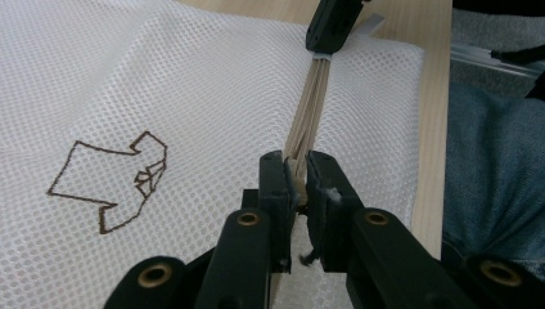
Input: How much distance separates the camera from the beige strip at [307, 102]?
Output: Around 18.2 centimetres
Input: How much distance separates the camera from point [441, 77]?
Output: Around 20.4 centimetres
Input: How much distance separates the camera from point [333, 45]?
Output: Around 19.6 centimetres
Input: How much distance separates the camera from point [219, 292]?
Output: Around 5.0 centimetres
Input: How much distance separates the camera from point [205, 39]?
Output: Around 21.3 centimetres
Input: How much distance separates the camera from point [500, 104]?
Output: Around 24.6 centimetres
